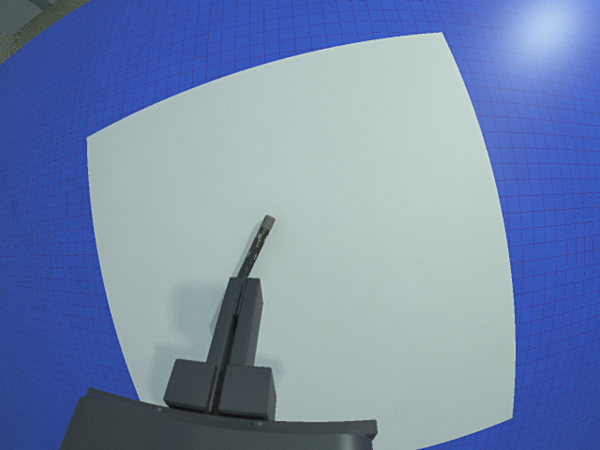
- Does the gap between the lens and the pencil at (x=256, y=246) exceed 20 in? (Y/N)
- N
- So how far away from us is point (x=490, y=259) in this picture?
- Looks like 8.6 in.
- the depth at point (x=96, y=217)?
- Point (x=96, y=217) sits about 10.6 in away.
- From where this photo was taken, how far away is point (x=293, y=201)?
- I'd say 9.5 in.
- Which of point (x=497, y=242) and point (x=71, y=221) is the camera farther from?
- I think point (x=71, y=221).
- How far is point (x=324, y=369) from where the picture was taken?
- 9.3 in, roughly.
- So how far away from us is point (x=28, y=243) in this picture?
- About 11.4 in from the camera.
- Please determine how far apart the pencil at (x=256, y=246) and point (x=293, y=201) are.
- roughly 1.8 in
